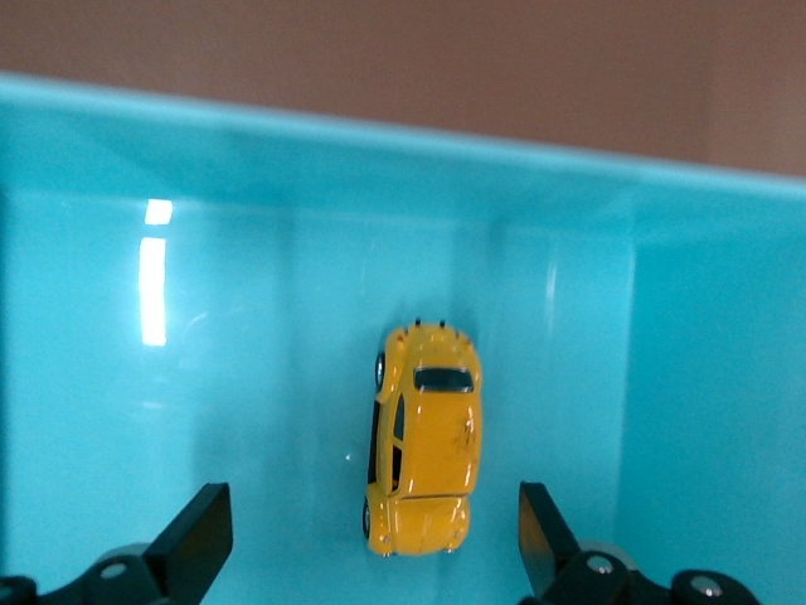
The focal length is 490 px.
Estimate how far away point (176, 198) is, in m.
0.193
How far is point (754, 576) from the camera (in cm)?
19.9
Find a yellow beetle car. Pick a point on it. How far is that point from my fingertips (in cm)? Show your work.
Where the fingertips would meet: pixel (376, 492), depth ≈ 16.4 cm
Yellow beetle car: pixel (423, 439), depth ≈ 19.5 cm
Forward = object depth - fingertip depth = 19.5 - 16.4 = 3.1 cm
Right of the fingertips ≈ 1.7 cm
Down from the fingertips ≈ -1.0 cm
Straight-line distance = √(forward² + right² + down²) = √(3.1² + 1.7² + (-1.0)²) = 3.7 cm
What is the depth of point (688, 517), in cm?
22.8
